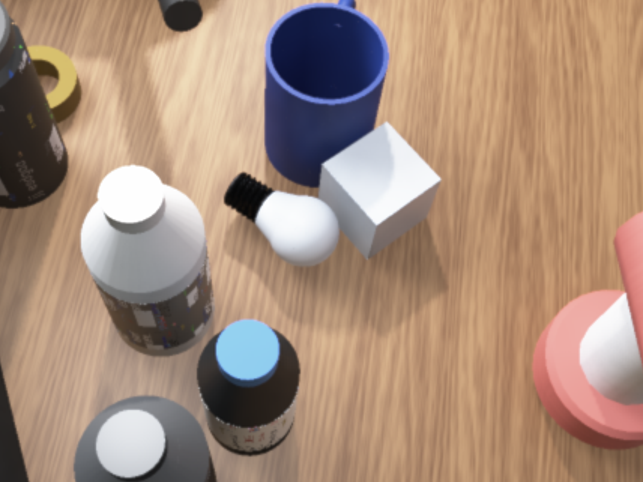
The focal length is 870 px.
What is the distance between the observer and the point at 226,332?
0.421 metres

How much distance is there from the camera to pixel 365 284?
569 mm

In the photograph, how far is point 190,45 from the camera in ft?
2.102

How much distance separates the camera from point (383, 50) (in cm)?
52.4

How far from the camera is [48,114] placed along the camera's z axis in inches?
20.95

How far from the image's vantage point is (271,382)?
431 millimetres

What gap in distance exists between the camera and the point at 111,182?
1.366 ft

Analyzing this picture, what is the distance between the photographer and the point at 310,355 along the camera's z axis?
0.546 metres

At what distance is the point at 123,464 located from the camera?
15.09 inches
